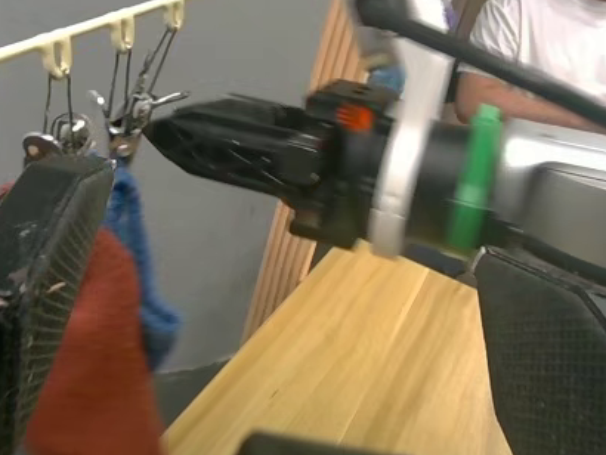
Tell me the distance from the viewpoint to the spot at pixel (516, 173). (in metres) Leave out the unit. 0.204
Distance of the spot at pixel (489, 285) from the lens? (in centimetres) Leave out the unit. 10.2
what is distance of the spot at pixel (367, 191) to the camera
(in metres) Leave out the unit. 0.216
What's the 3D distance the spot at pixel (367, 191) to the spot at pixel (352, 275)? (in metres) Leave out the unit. 0.351
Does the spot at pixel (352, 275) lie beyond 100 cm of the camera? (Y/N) N
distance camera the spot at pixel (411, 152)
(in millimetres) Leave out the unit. 210
